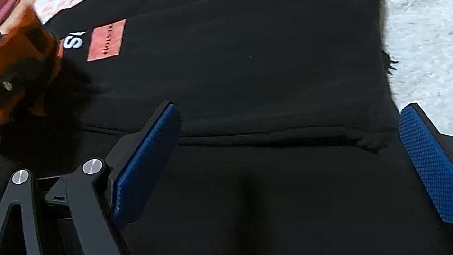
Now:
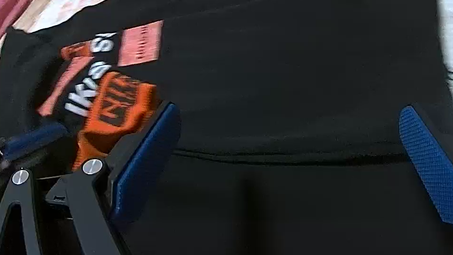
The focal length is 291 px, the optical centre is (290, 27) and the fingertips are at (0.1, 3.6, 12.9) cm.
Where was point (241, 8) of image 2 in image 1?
[197, 6]
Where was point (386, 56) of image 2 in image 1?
[324, 45]
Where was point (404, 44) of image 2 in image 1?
[343, 34]
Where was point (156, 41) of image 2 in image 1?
[119, 38]
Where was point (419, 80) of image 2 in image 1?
[357, 69]
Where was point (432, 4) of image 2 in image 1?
out of view
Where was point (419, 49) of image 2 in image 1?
[360, 39]
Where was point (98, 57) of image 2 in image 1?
[70, 53]
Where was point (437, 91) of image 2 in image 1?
[375, 79]
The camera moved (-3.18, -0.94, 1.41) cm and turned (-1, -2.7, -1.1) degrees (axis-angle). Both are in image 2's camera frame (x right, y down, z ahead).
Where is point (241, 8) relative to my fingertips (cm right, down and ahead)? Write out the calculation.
In image 1: (197, 6)
Lens distortion: too large to triangulate
Estimated depth ≈ 24.4 cm
Right of the camera = (x − centre x) × depth / focal length = (241 − 290) × 24.4 / 291 = -4.1 cm
Down from the camera = (y − centre y) × depth / focal length = (8 − 27) × 24.4 / 291 = -1.6 cm
From the fingertips = (right, down, depth) − fingertips = (-4.1, -1.6, 24.4) − (0.1, 3.6, 12.9) = (-4.2, -5.2, 11.5) cm
Would closing now pinch that exact spot? no
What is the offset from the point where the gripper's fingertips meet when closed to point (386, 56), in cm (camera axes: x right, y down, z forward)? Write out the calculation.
In image 1: (324, 45)
Lens distortion: too large to triangulate
Estimated depth ≈ 18.3 cm
Right of the camera ≈ 6.3 cm
Down from the camera ≈ 1.9 cm
From the fingertips = (right, down, depth) − fingertips = (6.3, 1.9, 18.3) − (0.1, 3.6, 12.9) = (6.2, -1.7, 5.4) cm
Would closing now pinch that exact spot? no
